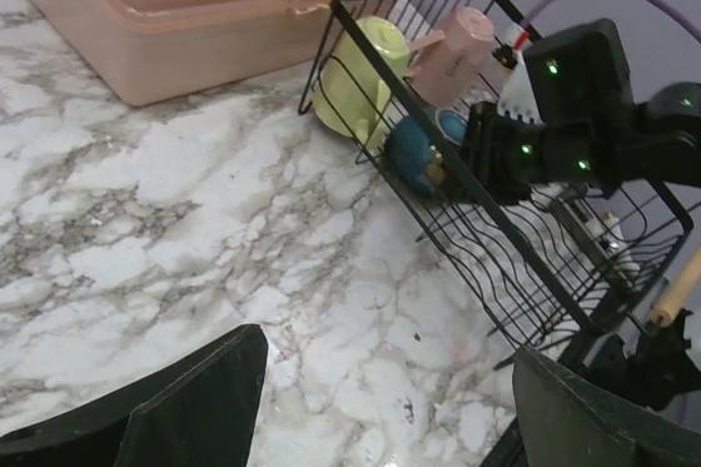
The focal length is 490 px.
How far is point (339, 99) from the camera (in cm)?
53.4
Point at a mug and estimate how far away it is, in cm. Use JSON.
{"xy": [455, 55], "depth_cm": 62.5}
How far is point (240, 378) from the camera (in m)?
0.13
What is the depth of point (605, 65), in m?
0.37
